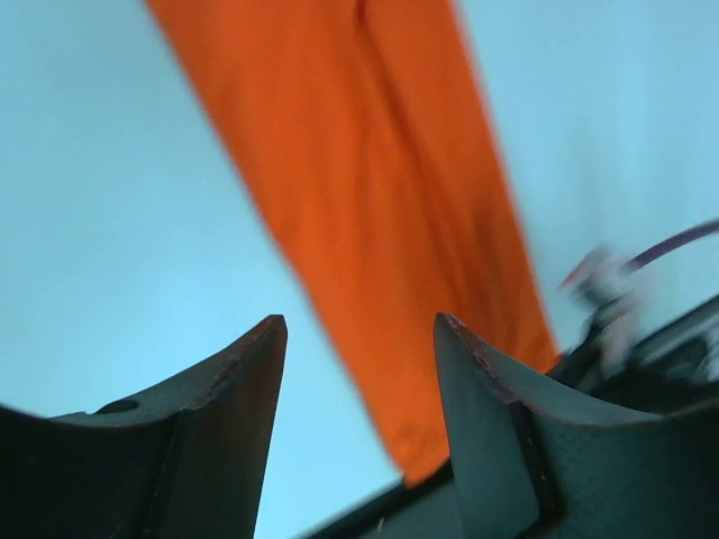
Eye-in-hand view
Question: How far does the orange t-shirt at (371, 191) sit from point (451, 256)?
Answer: Around 9.5 cm

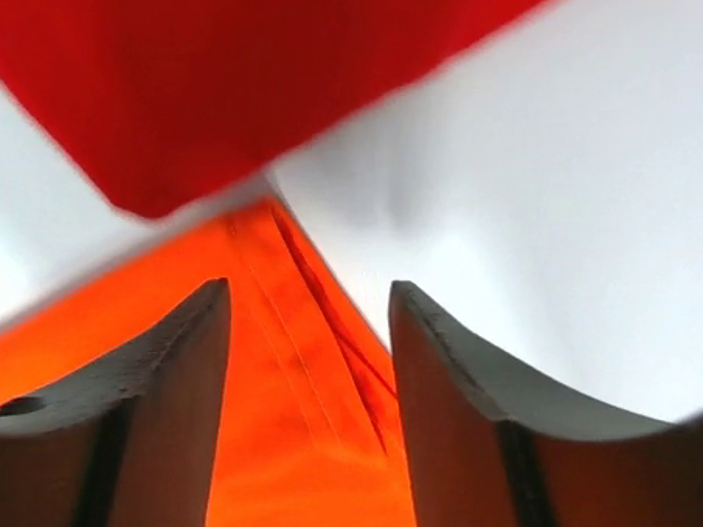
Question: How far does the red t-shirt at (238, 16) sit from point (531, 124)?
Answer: Around 8.6 cm

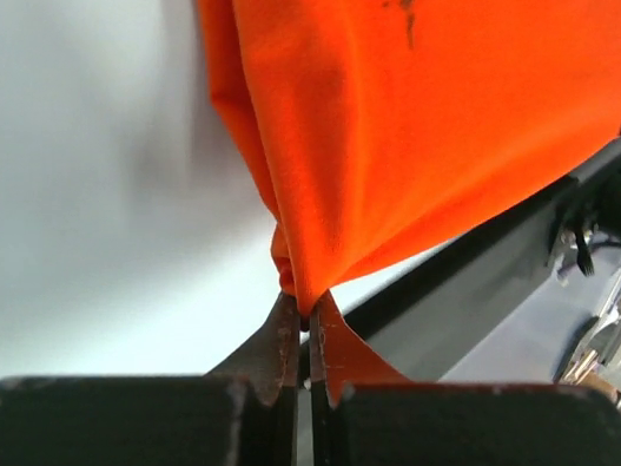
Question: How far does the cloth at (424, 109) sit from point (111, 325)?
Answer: Around 13.2 cm

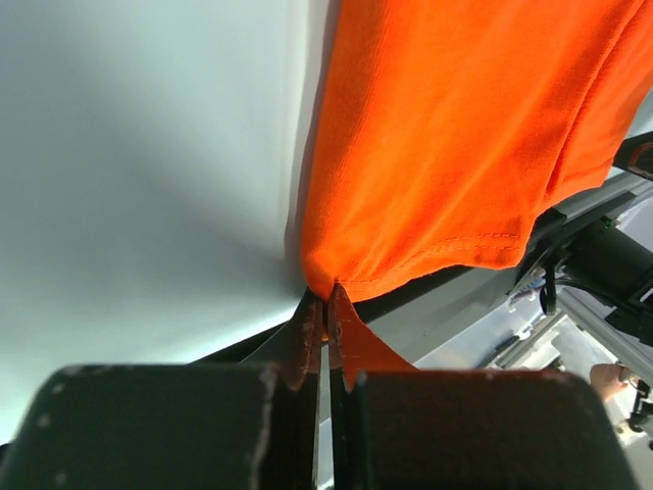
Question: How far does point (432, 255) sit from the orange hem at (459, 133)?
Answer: Around 5.9 cm

